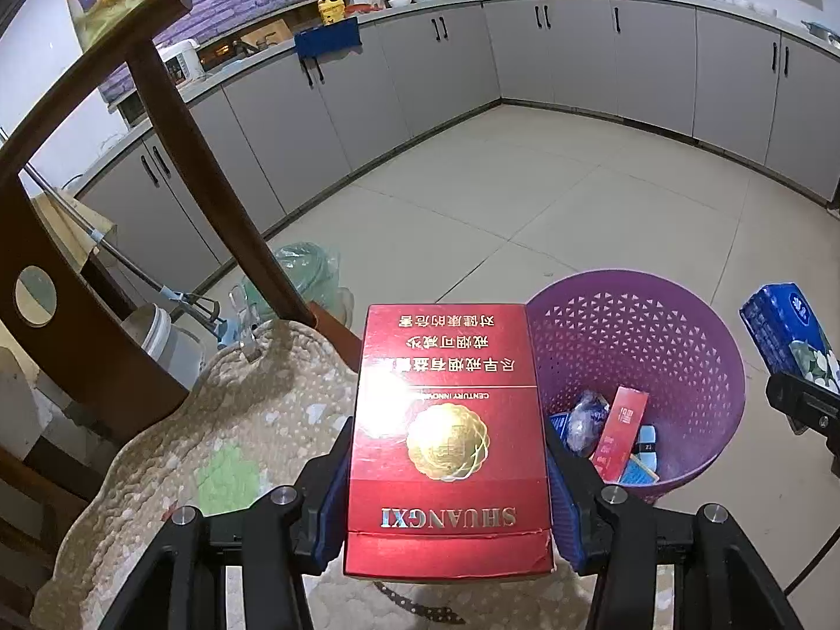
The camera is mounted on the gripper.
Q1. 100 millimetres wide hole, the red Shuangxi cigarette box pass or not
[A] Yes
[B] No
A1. [A]

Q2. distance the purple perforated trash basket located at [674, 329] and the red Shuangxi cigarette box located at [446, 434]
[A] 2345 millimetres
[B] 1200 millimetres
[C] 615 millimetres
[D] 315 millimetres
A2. [D]

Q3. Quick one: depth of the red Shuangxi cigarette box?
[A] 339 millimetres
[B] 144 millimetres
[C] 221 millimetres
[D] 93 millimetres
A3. [D]

